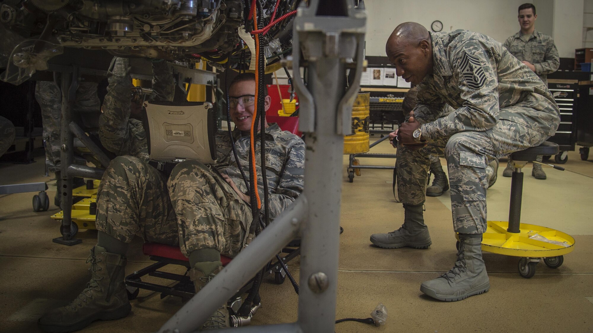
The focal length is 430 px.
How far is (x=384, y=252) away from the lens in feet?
7.70

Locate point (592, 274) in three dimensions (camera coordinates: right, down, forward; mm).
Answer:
(1397, 510, 2021)

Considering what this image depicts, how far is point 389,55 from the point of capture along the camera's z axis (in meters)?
2.09

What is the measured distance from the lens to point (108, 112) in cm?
197

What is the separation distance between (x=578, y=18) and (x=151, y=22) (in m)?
9.59

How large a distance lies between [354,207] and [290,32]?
1.60 m

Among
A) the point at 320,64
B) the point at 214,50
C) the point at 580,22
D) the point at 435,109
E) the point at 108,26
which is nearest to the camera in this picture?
the point at 320,64

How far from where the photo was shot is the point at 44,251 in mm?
2193

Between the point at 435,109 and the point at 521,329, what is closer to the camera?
the point at 521,329

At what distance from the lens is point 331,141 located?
870 mm

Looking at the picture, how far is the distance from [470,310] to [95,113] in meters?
2.49

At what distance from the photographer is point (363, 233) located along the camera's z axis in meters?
2.64

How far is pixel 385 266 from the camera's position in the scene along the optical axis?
213 centimetres

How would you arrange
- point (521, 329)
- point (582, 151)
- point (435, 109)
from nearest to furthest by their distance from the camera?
point (521, 329) < point (435, 109) < point (582, 151)

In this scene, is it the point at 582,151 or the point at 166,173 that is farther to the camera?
the point at 582,151

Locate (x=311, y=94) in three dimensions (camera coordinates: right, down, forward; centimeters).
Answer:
(3, -15, 87)

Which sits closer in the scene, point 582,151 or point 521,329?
point 521,329

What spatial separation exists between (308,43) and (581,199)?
11.7 feet

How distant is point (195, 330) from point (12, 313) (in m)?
0.96

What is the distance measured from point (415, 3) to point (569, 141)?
4.97m

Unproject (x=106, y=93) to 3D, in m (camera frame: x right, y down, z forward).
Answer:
(-1.11, -0.43, 2.50)

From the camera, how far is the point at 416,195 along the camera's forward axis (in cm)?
234

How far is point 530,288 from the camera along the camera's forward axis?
6.14 ft
